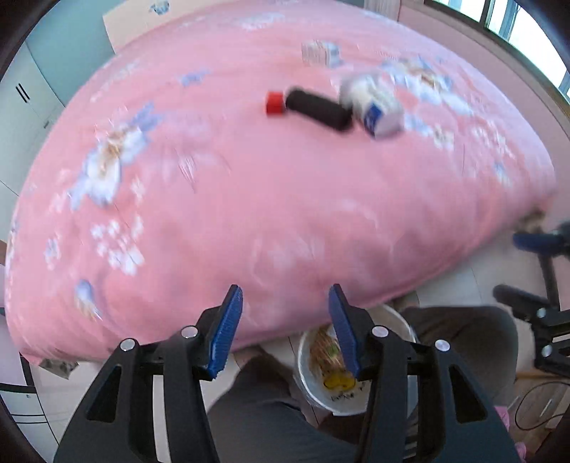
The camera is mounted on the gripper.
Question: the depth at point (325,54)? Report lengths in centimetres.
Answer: 27.2 cm, roughly.

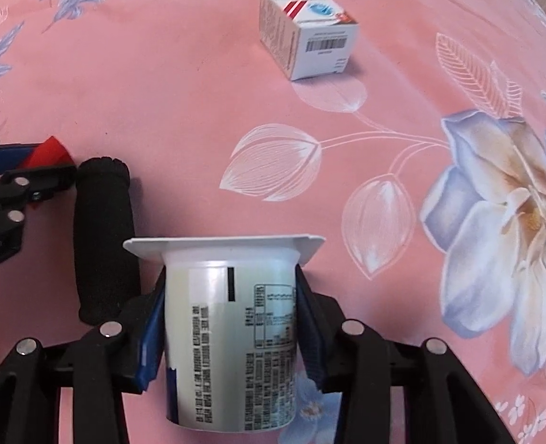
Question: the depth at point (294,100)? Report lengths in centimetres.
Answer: 17.0 cm, roughly.

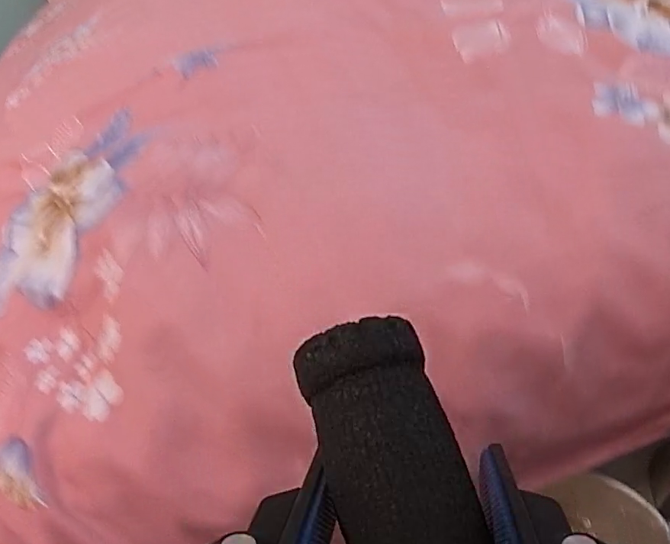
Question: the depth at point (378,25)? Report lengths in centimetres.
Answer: 39.3 cm, roughly.

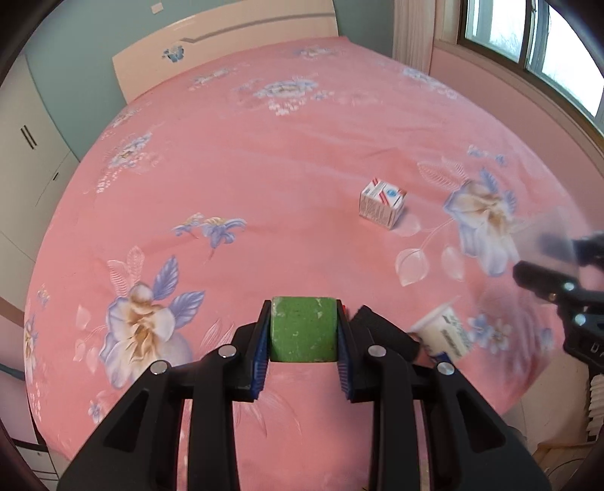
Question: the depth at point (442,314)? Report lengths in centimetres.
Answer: 19.4 cm, roughly.

